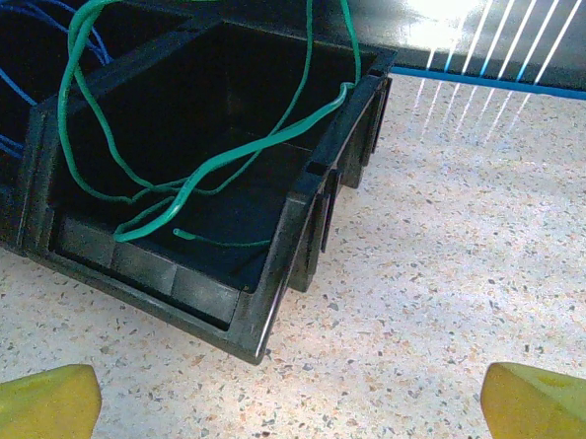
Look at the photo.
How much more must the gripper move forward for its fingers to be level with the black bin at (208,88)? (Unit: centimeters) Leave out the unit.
20.0

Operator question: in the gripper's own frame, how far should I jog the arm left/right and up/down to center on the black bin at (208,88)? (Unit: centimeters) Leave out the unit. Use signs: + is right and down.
(-5.1, -5.0)

